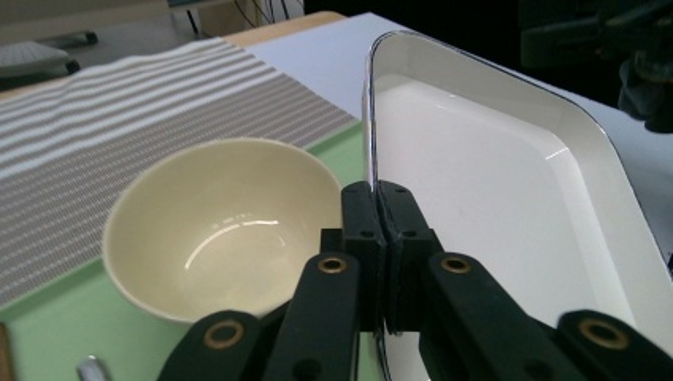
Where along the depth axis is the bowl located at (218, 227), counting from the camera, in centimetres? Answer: Approximately 24.1 cm.
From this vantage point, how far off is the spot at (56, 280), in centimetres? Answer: Approximately 20.5 cm.
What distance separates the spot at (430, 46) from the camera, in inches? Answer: Approximately 6.9 in.
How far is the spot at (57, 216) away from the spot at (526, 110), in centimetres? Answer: Approximately 32.5 cm.
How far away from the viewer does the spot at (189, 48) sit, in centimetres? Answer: Approximately 46.2 cm.
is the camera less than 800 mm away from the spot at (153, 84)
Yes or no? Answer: Yes.
